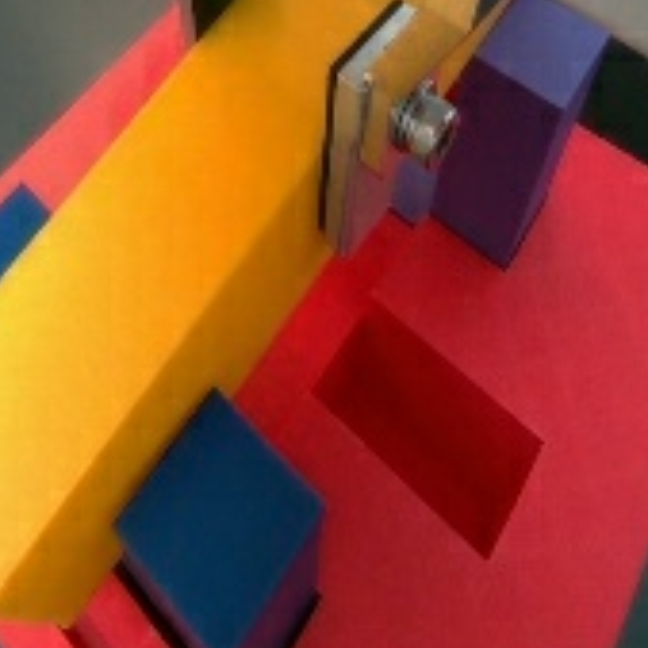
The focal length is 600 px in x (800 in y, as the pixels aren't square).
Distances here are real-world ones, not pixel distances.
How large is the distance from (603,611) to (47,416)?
5.70 inches

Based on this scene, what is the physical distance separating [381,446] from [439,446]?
0.021 metres

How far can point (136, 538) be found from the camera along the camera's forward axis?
4.42 inches

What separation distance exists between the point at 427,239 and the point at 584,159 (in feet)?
0.220

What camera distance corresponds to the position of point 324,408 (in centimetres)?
18.6

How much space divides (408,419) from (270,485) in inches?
4.70

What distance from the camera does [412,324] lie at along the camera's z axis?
200 mm

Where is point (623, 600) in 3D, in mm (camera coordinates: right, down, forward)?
(78, 54, 169)

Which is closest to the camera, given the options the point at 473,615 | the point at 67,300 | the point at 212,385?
the point at 67,300

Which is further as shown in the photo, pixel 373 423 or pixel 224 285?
pixel 373 423

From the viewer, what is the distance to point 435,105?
10.8 centimetres

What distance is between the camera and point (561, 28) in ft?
0.577

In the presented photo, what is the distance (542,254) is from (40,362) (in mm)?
169

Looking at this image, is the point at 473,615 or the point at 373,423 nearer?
the point at 473,615

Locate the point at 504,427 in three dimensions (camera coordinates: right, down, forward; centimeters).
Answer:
(5.5, 2.4, 19.5)

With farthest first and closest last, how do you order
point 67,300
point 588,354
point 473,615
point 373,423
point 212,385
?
point 373,423, point 588,354, point 473,615, point 212,385, point 67,300

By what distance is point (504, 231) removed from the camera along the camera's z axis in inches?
7.83

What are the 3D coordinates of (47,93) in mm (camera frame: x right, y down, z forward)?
(-152, -95, 309)

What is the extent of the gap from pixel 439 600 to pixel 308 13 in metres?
0.117

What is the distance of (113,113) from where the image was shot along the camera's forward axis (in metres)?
0.232

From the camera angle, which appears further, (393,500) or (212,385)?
(393,500)

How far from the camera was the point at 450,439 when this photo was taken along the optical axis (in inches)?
8.64

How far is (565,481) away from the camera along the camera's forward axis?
18.1 cm
